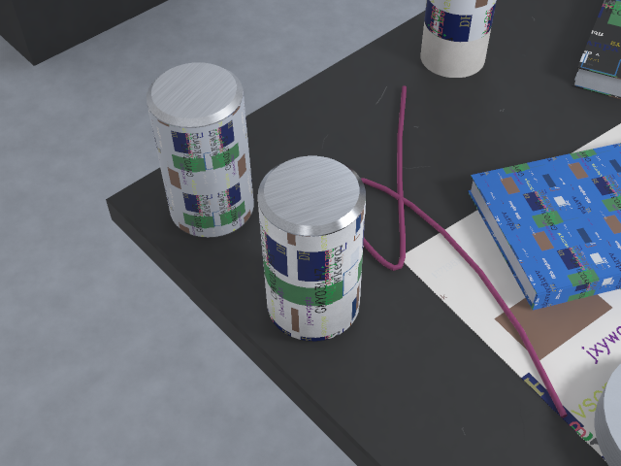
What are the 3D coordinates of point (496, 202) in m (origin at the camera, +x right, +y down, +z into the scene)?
(0.141, -0.023, 0.631)

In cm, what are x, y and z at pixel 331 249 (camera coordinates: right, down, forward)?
(1.3, 1.0, 49.7)

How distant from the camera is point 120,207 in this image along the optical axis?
660 millimetres

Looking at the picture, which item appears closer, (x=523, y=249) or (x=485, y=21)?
(x=523, y=249)

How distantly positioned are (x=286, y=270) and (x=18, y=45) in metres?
1.86

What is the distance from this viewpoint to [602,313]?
0.59 m

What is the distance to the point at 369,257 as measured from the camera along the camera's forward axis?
624 millimetres

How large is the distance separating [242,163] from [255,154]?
10.1cm

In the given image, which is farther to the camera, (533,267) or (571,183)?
(571,183)

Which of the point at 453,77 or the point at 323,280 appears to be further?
the point at 453,77

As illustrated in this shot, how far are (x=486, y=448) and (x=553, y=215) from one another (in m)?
0.19

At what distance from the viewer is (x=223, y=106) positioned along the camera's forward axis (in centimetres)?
55.2

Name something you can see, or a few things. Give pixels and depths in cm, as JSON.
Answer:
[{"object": "can", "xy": [312, 246], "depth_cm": 49.2}]

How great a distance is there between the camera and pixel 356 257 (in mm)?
525

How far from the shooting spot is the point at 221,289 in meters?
0.61

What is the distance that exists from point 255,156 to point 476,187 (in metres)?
0.18

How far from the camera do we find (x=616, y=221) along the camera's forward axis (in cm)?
61.8

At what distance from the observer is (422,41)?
2.500ft
